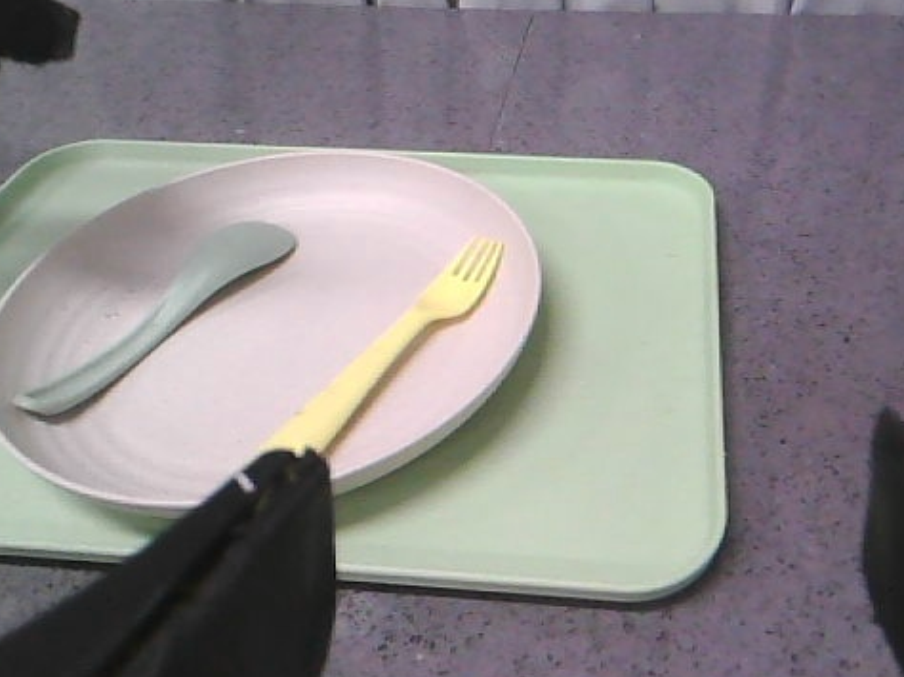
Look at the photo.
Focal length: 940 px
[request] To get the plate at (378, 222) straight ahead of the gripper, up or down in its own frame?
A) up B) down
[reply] B) down
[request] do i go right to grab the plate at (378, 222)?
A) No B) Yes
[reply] A) No
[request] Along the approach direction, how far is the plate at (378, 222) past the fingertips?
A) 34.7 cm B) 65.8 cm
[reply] A) 34.7 cm
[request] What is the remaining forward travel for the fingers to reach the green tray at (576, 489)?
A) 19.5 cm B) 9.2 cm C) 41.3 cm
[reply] A) 19.5 cm
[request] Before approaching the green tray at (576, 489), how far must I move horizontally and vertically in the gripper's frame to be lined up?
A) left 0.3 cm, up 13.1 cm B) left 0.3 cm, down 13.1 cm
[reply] B) left 0.3 cm, down 13.1 cm
